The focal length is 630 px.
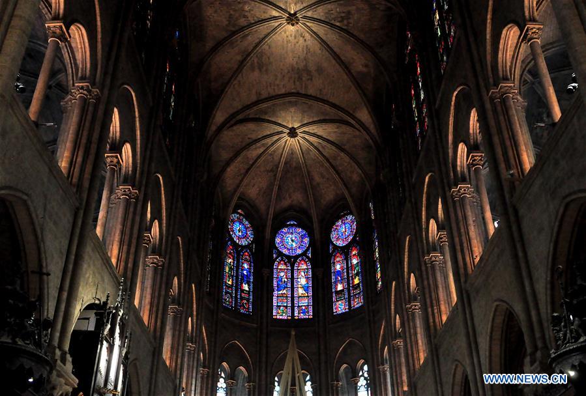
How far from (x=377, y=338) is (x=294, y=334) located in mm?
4603

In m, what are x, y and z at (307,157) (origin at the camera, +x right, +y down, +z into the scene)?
(0.84, -2.29, 35.28)

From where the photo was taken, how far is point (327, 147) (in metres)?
34.1

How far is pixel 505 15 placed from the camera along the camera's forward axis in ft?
47.6

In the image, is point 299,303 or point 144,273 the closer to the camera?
point 144,273

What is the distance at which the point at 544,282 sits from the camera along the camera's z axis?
1196cm

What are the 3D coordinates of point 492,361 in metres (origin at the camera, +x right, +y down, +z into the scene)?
(4.80, 3.95, 15.09)

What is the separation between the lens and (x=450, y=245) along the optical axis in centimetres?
1792

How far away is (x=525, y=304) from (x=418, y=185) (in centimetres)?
1095

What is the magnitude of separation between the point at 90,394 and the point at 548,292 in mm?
8802

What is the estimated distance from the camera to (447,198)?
18328mm

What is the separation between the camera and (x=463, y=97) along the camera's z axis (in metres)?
17.8

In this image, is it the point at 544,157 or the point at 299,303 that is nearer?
the point at 544,157

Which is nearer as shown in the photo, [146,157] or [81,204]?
[81,204]

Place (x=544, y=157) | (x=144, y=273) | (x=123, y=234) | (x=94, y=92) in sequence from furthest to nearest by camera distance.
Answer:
(x=144, y=273) > (x=123, y=234) > (x=94, y=92) > (x=544, y=157)

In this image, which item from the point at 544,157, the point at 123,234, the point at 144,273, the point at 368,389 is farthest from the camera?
the point at 368,389

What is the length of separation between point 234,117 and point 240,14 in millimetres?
5657

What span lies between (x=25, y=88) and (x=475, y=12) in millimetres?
14516

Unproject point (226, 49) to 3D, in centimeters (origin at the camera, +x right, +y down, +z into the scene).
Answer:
(-296, -662, 2788)

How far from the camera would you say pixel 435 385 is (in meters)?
20.0

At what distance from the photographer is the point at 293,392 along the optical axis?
86.4 feet

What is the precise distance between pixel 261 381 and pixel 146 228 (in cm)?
1508

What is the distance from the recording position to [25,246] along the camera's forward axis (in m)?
11.4
